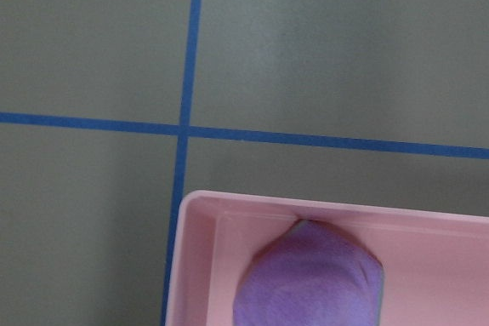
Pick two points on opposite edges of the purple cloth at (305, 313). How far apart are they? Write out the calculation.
True span ≈ 12.6 cm
Edge pixels: (234, 307), (377, 321)
Span in the image = sqrt((377 - 234)^2 + (321 - 307)^2) = 144 px
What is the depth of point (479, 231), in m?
0.361
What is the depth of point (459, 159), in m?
0.376
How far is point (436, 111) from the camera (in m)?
0.380
